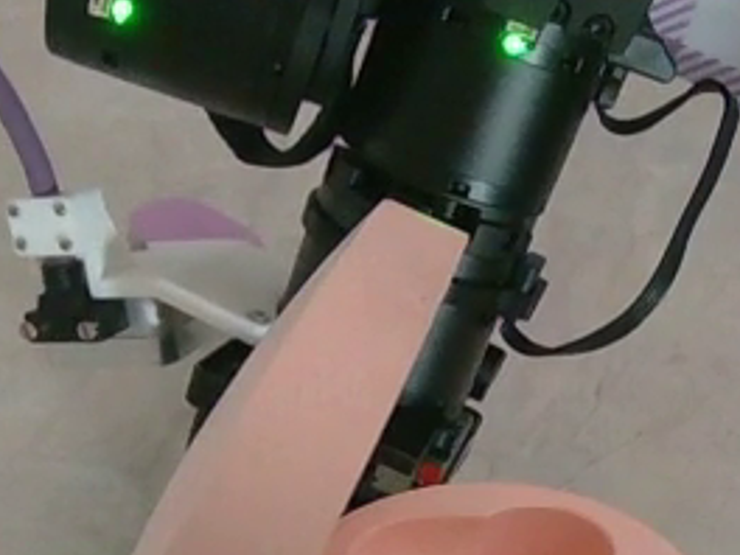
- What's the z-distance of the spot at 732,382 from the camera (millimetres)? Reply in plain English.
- In camera coordinates, the spot at 732,382 has a depth of 481 millimeters.
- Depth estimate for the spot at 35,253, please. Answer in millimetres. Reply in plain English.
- Relative to the camera, the spot at 35,253 sits at a depth of 301 millimeters.
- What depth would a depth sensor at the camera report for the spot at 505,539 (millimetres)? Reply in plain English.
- Seen from the camera, the spot at 505,539 lies at a depth of 105 millimeters.
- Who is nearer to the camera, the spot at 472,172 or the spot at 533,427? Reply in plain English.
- Measured from the camera, the closer of the spot at 472,172 and the spot at 533,427 is the spot at 472,172.
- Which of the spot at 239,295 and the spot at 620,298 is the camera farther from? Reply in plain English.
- Of the spot at 239,295 and the spot at 620,298, the more remote from the camera is the spot at 620,298.
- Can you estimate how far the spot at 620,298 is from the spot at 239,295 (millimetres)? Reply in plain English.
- Going straight from the spot at 239,295 to the spot at 620,298 covers 261 millimeters.
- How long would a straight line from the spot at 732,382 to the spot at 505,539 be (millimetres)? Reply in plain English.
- The actual distance between the spot at 732,382 and the spot at 505,539 is close to 405 millimeters.
